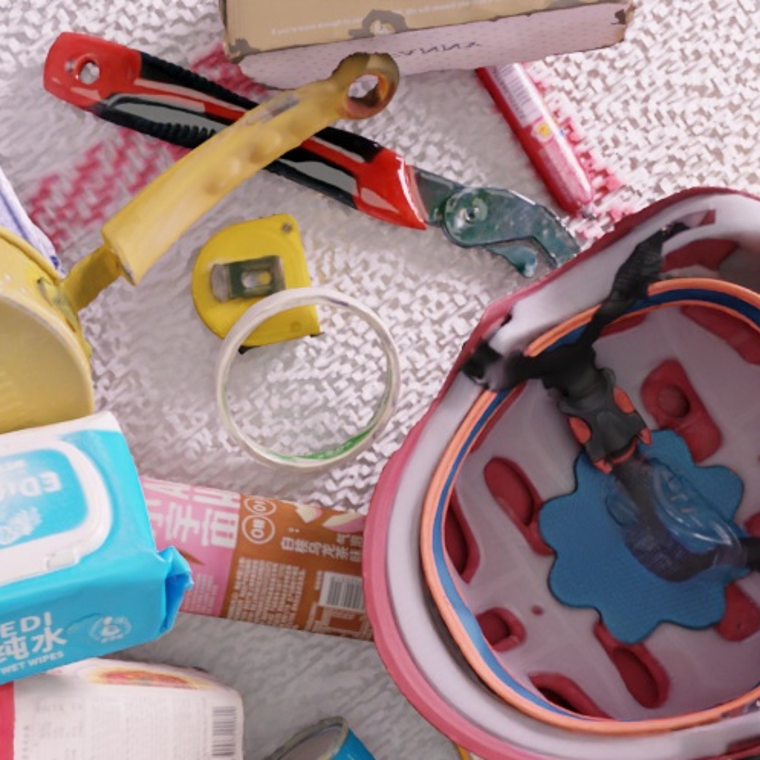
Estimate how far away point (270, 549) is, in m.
0.608
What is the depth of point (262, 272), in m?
0.627
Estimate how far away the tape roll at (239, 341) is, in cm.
63.9
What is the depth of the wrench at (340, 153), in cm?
64.5
